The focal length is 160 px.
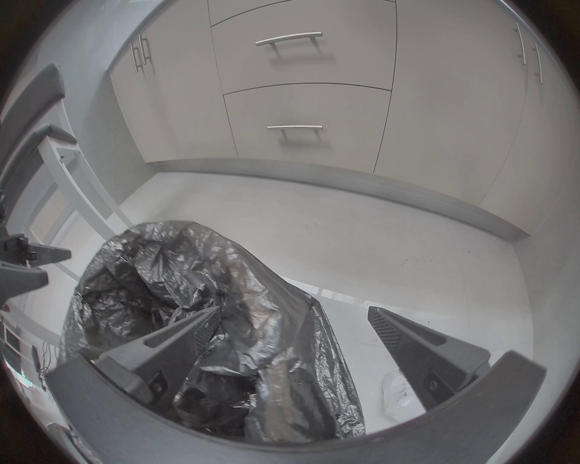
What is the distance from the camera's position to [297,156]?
17.78 inches

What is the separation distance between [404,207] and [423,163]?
0.188 m

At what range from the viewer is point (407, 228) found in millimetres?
410

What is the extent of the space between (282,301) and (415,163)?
18.60 inches

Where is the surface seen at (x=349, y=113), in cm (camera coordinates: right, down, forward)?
(14.5, -28.6, 30.8)

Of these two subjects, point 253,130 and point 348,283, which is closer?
point 348,283

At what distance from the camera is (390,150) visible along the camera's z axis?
33.3cm

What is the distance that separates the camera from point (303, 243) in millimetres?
405

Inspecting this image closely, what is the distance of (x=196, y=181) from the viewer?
2.231 feet

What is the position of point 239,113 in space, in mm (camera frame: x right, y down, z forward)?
(-152, -360, 393)

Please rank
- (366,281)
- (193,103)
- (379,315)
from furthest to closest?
(193,103), (366,281), (379,315)

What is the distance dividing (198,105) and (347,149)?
0.515 m

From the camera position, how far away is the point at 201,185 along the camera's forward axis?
2.123 ft

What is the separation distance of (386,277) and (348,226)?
0.569 ft

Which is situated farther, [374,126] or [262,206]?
[262,206]

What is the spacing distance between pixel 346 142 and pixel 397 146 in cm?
13.5

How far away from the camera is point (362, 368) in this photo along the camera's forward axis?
21.2 centimetres

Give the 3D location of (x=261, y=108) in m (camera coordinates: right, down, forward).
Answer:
(-0.080, -0.347, 0.368)

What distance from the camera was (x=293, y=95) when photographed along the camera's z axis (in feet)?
1.039

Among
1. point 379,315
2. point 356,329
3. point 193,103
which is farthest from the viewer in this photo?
point 193,103

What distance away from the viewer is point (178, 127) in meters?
0.487

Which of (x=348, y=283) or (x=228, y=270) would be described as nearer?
(x=228, y=270)

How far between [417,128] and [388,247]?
0.309m
